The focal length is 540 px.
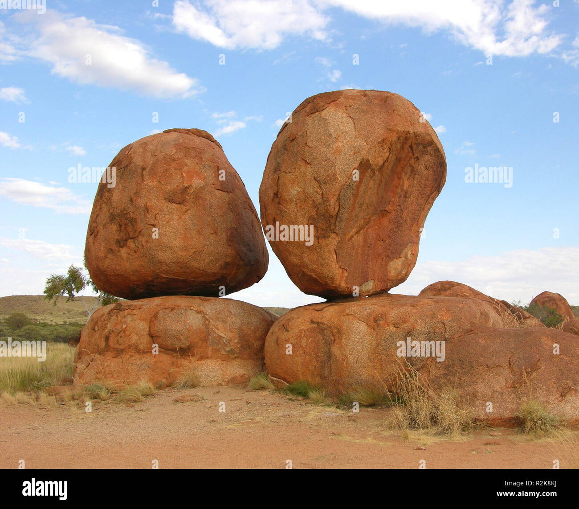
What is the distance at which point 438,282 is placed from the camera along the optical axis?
39.6ft

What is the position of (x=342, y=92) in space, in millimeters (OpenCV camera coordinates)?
(739, -2272, 7590)

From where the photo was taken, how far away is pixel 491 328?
6348 millimetres

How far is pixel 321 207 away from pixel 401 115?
1690 millimetres

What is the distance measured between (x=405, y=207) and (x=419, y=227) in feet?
1.56

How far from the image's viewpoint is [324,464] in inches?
174

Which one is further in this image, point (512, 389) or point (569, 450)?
point (512, 389)

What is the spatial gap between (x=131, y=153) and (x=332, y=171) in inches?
157

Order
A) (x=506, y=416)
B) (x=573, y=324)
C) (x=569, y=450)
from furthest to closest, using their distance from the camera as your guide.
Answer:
(x=573, y=324), (x=506, y=416), (x=569, y=450)

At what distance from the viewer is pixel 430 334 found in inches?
259

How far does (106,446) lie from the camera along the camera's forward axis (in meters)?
5.24

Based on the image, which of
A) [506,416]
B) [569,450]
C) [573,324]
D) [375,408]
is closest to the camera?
[569,450]

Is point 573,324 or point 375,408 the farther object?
point 573,324

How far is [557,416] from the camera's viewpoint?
5.39m

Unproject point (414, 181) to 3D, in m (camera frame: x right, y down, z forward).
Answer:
(1.83, -1.07, 7.89)

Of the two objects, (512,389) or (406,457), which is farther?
(512,389)

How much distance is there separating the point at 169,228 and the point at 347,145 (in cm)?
322

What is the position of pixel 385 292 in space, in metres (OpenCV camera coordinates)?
(1.42, 0.57, 8.08)

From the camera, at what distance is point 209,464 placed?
175 inches

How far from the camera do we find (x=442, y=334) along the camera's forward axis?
6.57 m

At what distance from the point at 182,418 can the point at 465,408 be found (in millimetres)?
3261

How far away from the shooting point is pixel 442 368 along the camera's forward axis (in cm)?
617

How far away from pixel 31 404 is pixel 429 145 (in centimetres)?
677
